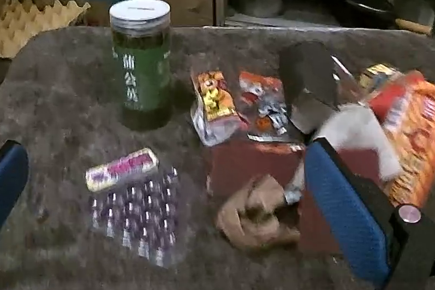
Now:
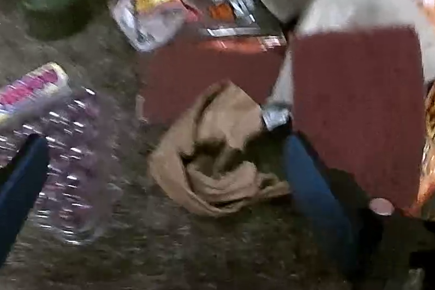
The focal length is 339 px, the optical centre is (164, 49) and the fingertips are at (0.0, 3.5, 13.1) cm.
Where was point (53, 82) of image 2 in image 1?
[147, 162]
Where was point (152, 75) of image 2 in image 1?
[215, 164]
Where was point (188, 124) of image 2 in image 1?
[242, 195]
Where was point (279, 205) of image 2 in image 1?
[289, 247]
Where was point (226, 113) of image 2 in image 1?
[264, 191]
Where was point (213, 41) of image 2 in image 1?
[257, 144]
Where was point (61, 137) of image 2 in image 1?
[157, 200]
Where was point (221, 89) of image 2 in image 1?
[262, 177]
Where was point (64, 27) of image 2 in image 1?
[149, 122]
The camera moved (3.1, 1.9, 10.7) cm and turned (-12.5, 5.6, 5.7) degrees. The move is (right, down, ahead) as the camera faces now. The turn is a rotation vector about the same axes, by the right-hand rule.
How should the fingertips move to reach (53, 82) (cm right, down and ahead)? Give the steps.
Match in image 1: (147, 162)
Lens distortion: too large to triangulate
Depth ≈ 20.0 cm
Right of the camera ≈ -6.9 cm
Down from the camera ≈ 2.1 cm
From the fingertips = (right, down, depth) − fingertips = (-6.9, 2.1, 20.0) − (0.0, 3.5, 13.1) = (-6.9, -1.4, 6.9) cm
Between the fingers? no
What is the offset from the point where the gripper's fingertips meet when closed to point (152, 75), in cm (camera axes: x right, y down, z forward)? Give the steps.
Match in image 1: (215, 164)
Lens distortion: too large to triangulate
Depth ≈ 19.8 cm
Right of the camera = (x − centre x) × depth ÷ focal length = (152 − 164) × 19.8 ÷ 339 = -0.7 cm
Down from the camera = (y − centre y) × depth ÷ focal length = (75 − 49) × 19.8 ÷ 339 = 1.5 cm
From the fingertips = (right, down, depth) − fingertips = (-0.7, 1.5, 19.8) − (0.0, 3.5, 13.1) = (-0.7, -2.0, 6.7) cm
Between the fingers? no
